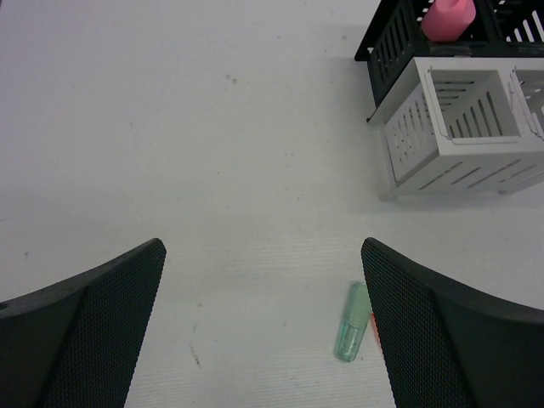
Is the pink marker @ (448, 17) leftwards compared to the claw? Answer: nope
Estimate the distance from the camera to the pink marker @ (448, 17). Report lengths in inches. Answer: Roughly 12.4 inches from the viewpoint.
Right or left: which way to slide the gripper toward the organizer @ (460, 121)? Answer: Right, as far as I can tell.
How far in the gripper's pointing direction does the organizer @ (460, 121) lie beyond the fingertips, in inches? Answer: Approx. 9.7 inches.
